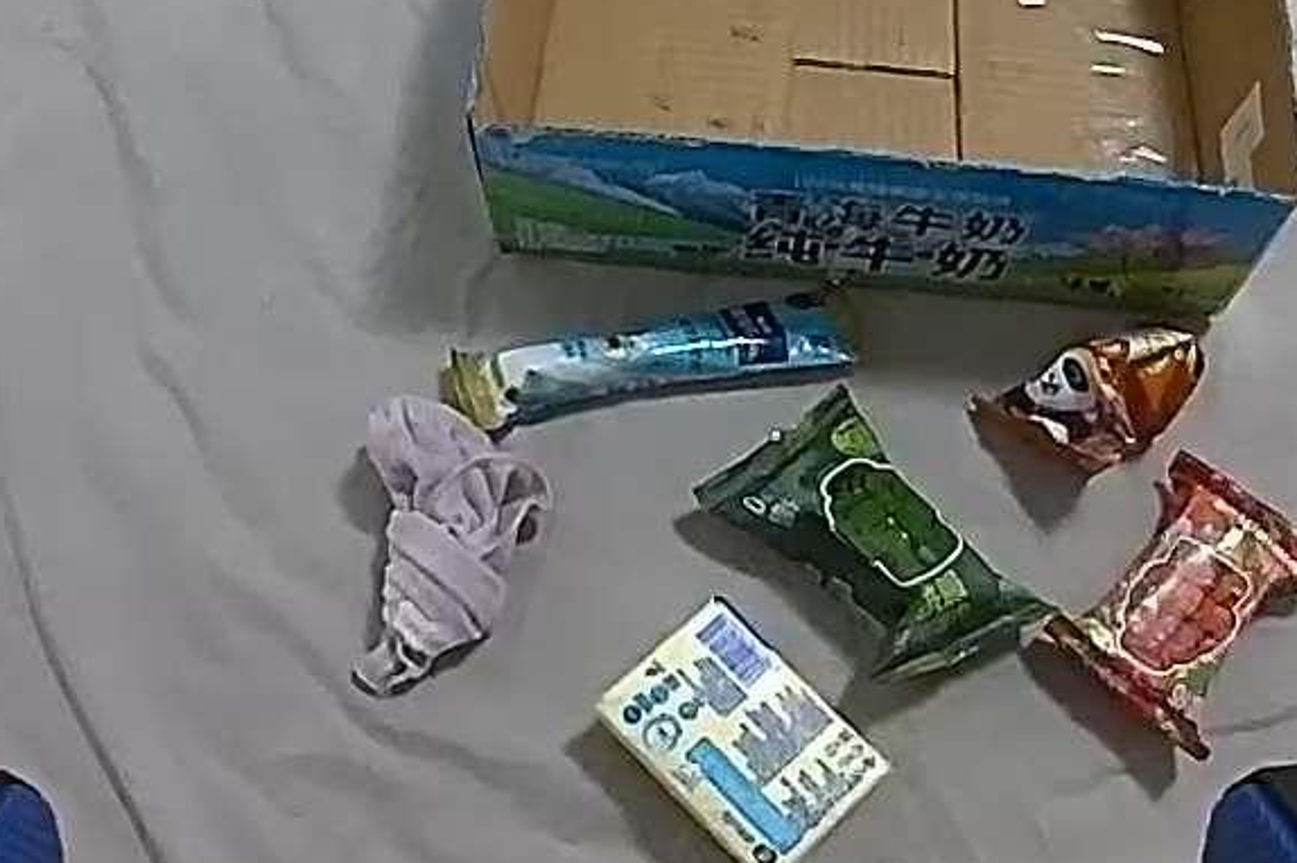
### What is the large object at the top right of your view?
An open cardboard box

### is the flat white-and-blue printed packet seen at (737, 739) thinner than 4 inches across
Yes.

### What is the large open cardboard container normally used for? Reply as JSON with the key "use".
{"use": "holding and carrying goods"}

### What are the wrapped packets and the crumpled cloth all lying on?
A greyish-white sheet

